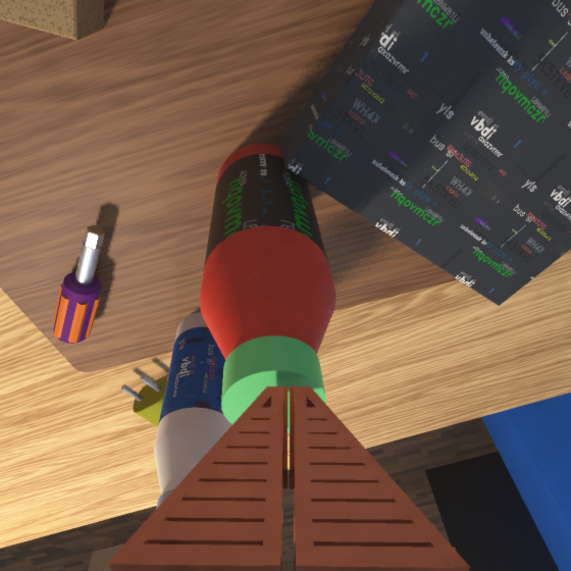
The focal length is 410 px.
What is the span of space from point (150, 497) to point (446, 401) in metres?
0.32

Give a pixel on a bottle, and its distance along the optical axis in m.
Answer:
(265,279), 0.132 m

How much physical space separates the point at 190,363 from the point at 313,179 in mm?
132

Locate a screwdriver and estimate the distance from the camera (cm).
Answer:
[80, 292], 24.3 cm

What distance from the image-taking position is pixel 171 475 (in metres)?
0.20

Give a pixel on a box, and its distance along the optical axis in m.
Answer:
(451,134), 0.182 m

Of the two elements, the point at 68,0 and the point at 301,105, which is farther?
the point at 301,105

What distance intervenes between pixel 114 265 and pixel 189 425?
0.362 ft

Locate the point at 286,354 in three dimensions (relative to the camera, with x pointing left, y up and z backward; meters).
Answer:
(0.000, -0.019, -0.115)

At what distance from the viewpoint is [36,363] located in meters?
0.31

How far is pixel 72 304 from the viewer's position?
24.7 centimetres

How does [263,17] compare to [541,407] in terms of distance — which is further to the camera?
[541,407]

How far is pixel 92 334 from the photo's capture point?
292 mm

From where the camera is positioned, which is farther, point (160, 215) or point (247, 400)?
point (160, 215)

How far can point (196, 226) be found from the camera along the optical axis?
24.5 centimetres

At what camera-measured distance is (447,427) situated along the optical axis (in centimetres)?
187.4

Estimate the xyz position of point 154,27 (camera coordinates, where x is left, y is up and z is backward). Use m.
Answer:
(0.058, 0.114, -0.182)

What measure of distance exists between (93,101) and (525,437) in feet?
4.74

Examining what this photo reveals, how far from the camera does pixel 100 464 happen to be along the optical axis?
0.40 m

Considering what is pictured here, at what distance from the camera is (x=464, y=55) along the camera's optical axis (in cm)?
16.3
